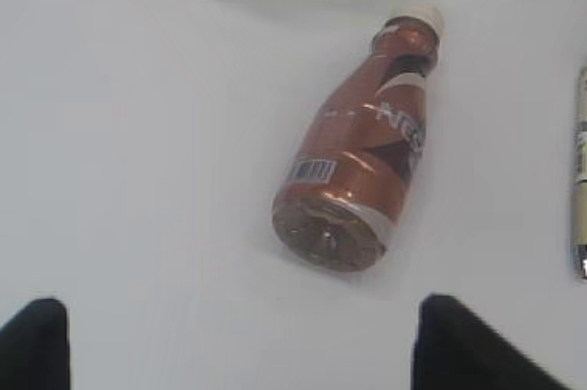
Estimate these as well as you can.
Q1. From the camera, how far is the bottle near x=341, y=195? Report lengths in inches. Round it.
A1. 13 in

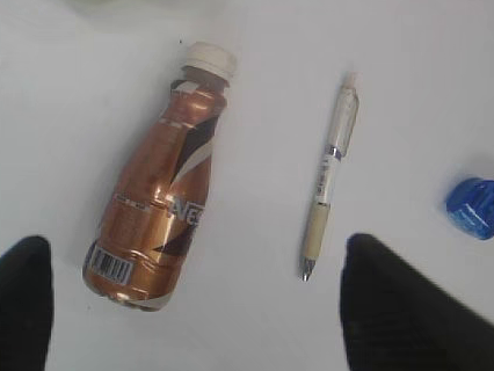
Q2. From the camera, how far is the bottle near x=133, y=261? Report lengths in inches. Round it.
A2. 13 in

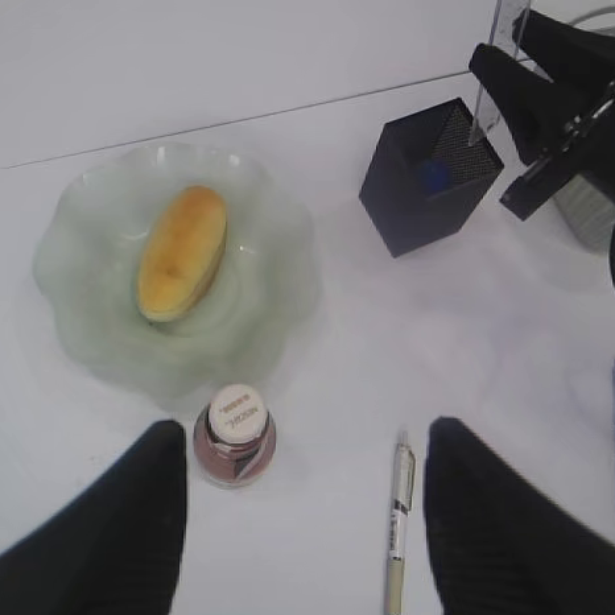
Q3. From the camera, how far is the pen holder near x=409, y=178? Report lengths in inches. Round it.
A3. 19 in

